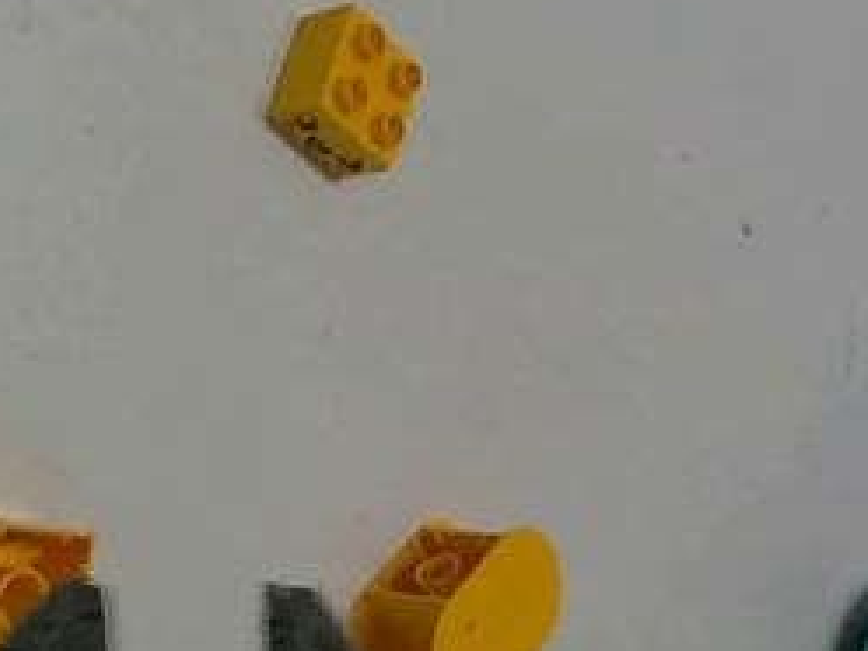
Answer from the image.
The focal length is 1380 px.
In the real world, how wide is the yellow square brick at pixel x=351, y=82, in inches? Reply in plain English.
The width of the yellow square brick at pixel x=351, y=82 is 1.4 in.
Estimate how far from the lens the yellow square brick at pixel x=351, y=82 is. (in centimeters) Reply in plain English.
The yellow square brick at pixel x=351, y=82 sits 34.8 cm from the camera.
